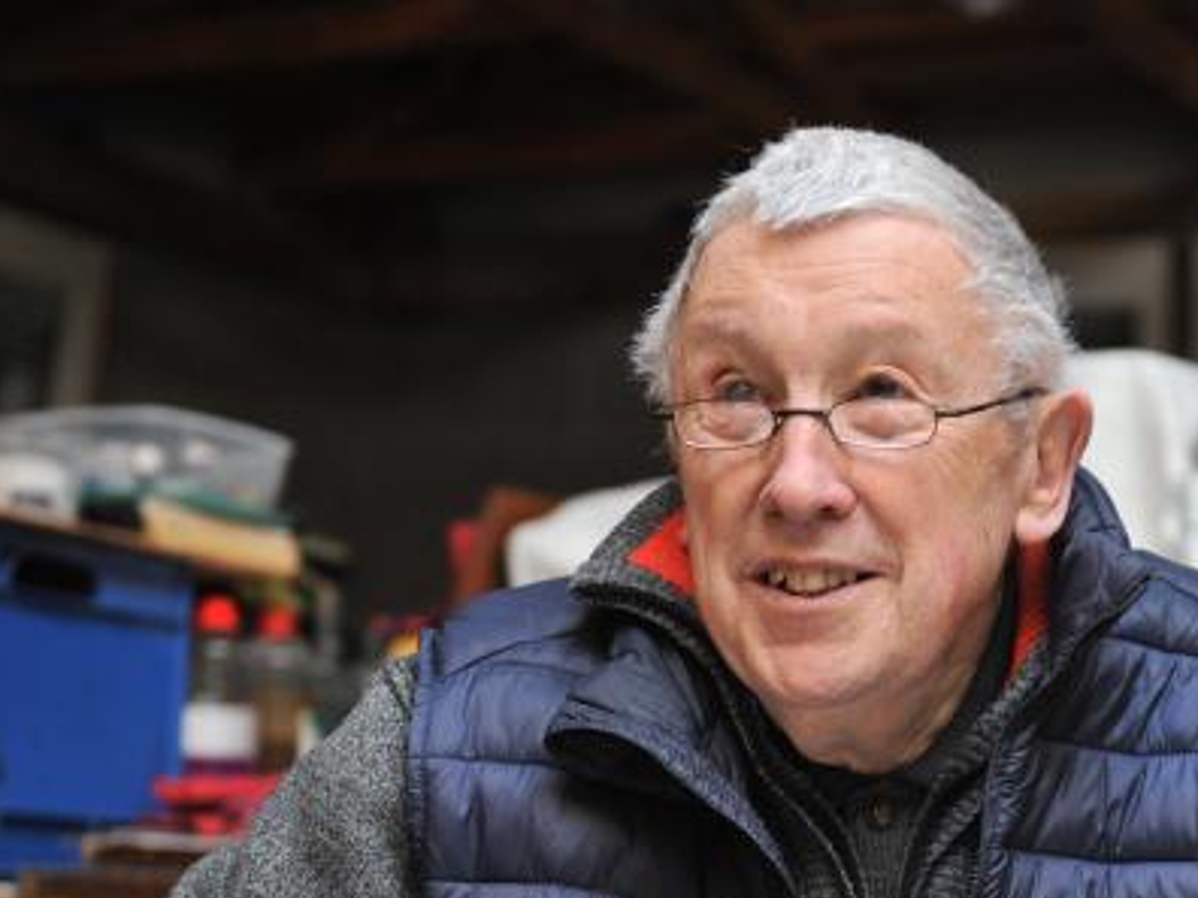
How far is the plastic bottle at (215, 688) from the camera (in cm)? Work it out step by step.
Opposite edges: (219, 588), (219, 770)
Real size ≈ 26.5 cm
Size in the image = 770 - 588 = 182 px
Focal length ≈ 2360 px
Depth = focal length * real size / size in the image = 2360 * 26.5 / 182 = 343.6 cm
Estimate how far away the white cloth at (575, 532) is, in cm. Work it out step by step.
Opposite edges: (504, 565), (664, 480)
Real size ≈ 22.9 cm
Size in the image = sqrt((664 - 504)^2 + (565 - 480)^2) = 181 px
Depth = focal length * real size / size in the image = 2360 * 22.9 / 181 = 298.6 cm
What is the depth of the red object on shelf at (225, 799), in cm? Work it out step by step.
Opposite edges: (153, 787), (276, 787)
Real size ≈ 16.3 cm
Size in the image = 276 - 153 = 123 px
Depth = focal length * real size / size in the image = 2360 * 16.3 / 123 = 312.7 cm
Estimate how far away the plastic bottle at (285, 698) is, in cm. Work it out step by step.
Opposite edges: (278, 603), (283, 772)
Real size ≈ 25.2 cm
Size in the image = sqrt((283 - 278)^2 + (772 - 603)^2) = 169 px
Depth = focal length * real size / size in the image = 2360 * 25.2 / 169 = 351.9 cm
